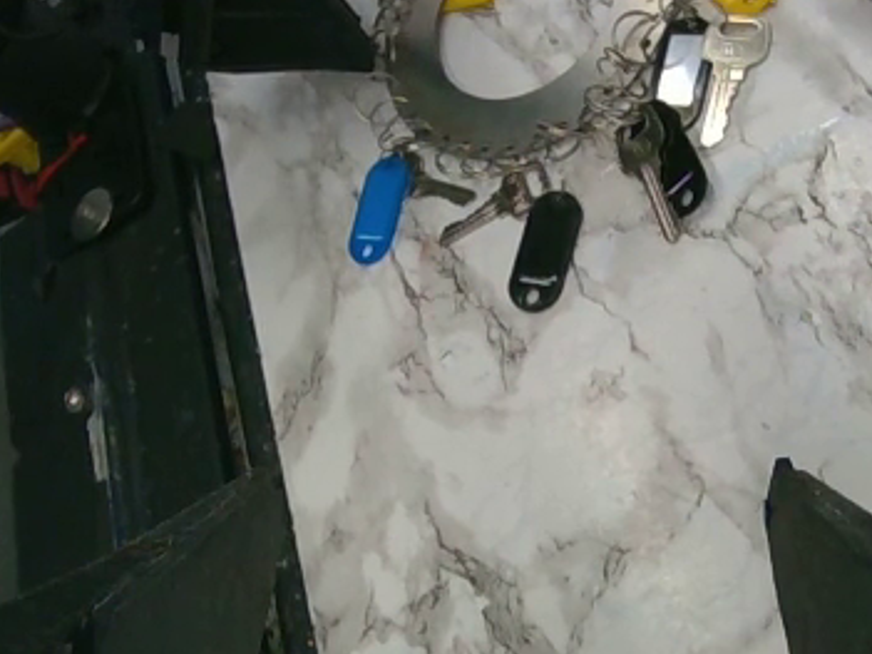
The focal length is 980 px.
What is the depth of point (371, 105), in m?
0.44
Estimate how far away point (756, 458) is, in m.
0.31
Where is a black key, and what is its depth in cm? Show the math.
Location: (547, 249)
Opposite edges: (529, 313), (561, 193)
Span in pixels = √((561 - 529)² + (313 - 193)²) = 124 px
True span ≈ 4.8 cm
Distance = focal length · true span / span in pixels = 980 · 4.8 / 124 = 37.9 cm
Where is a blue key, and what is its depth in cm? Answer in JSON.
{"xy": [376, 210], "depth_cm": 41.3}
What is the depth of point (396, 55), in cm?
43.5
